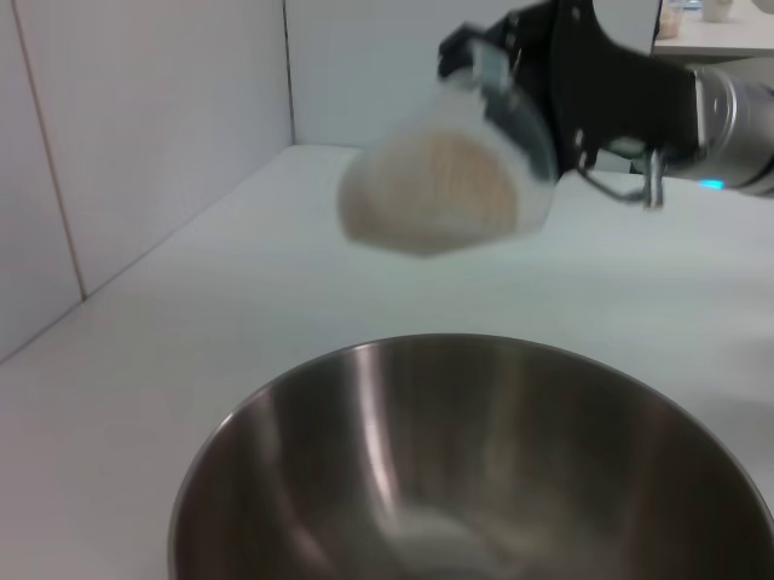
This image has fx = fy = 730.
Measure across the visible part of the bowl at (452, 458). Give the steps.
Real size: about 23.8 cm
Edge pixels: (197, 457), (732, 457)
Size in pixels = 732 - 197 = 535 px
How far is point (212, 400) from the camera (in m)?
0.473
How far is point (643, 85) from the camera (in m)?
0.377
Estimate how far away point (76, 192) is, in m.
0.555
